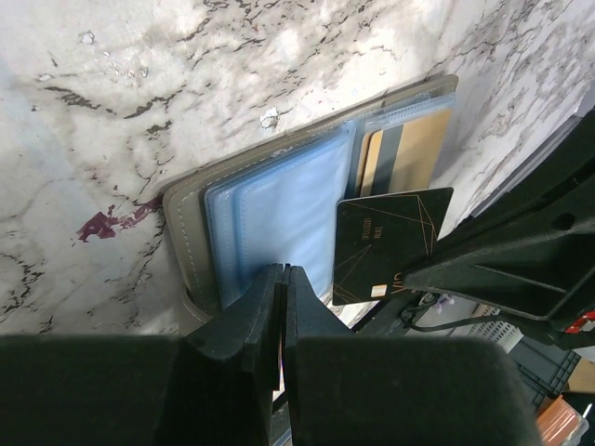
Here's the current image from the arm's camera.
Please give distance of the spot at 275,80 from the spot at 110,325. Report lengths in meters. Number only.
0.10

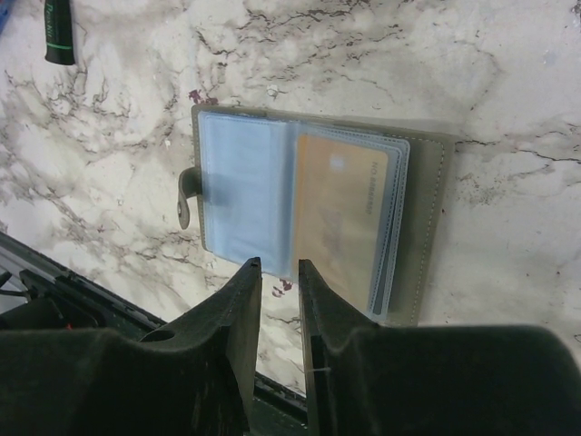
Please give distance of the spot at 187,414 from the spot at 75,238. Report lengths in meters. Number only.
0.40

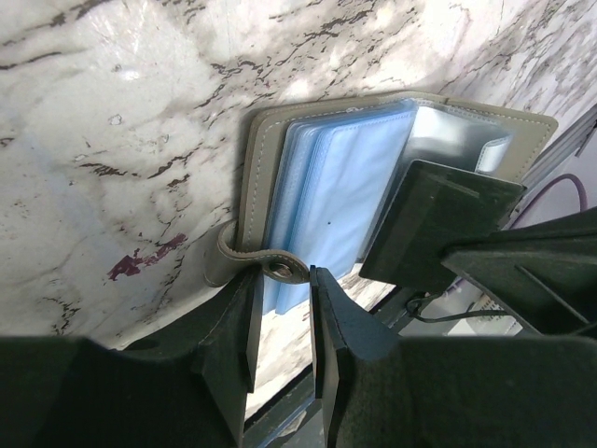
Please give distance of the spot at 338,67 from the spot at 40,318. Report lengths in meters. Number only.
0.12

